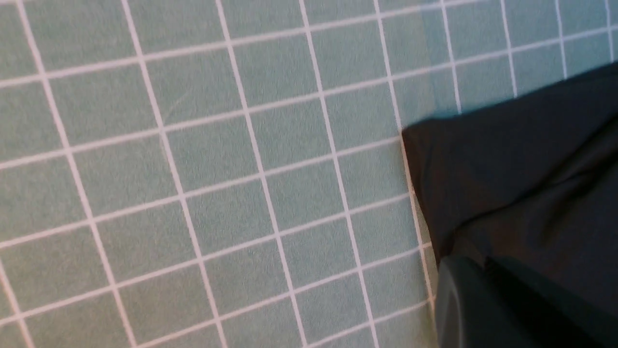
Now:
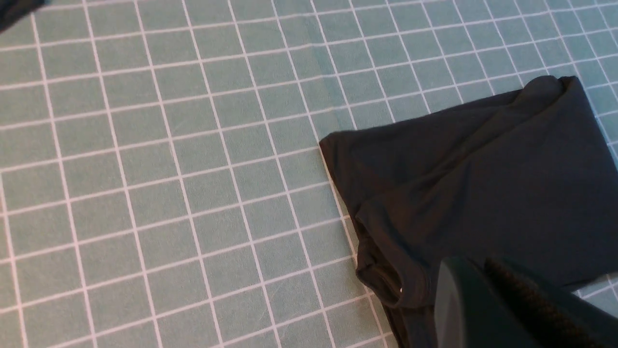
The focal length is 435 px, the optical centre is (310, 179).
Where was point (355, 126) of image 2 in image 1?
[458, 102]
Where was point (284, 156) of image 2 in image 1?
[346, 155]
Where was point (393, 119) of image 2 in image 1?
[514, 89]
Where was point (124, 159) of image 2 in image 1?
[84, 170]
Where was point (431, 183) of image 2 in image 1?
[555, 200]
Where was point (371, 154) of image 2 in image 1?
[478, 154]
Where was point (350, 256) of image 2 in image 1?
[426, 301]
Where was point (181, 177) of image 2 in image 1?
[184, 196]
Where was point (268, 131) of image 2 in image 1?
[323, 112]
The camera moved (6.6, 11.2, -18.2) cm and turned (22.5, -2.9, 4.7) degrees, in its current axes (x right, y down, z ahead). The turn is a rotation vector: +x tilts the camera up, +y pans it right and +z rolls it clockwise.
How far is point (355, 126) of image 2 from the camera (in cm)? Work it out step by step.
Match in image 1: (458, 102)
Lens distortion: small
With the camera's turn undone = (458, 102) rotated by (-22.5, 2.9, -4.7) degrees = (484, 262)
Shift in y = 262 - 126 = 136 px
Pixels from centre = 262 - 179 = 83 px
Depth = (focal length · move down - pixels from centre · move ahead) / shift = (435 · 11.2 - 83 · (-18.2)) / 136 = (4872 - (-1510.6)) / 136 = 6382.6 / 136 = 46.9 cm
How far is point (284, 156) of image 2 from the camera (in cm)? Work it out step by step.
Match in image 1: (346, 155)
Lens distortion: small
With the camera's turn undone = (346, 155) rotated by (-22.5, 2.9, -4.7) degrees = (376, 328)
Shift in y = 328 - 156 = 172 px
Pixels from centre = 328 - 179 = 149 px
Depth = (focal length · move down - pixels from centre · move ahead) / shift = (435 · 11.2 - 149 · (-18.2)) / 172 = (4872 - (-2711.8)) / 172 = 7583.8 / 172 = 44.1 cm
